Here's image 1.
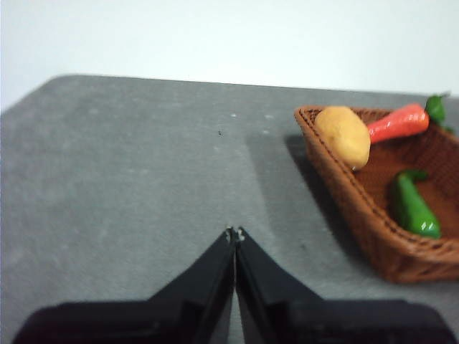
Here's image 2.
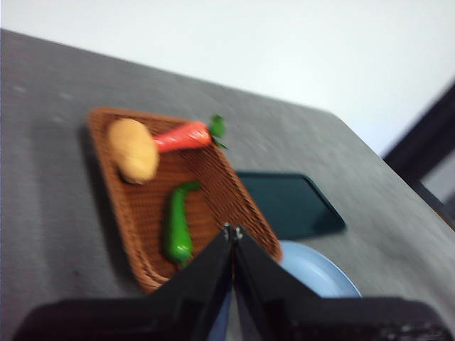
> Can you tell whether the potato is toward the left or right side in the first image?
right
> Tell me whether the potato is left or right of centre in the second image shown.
left
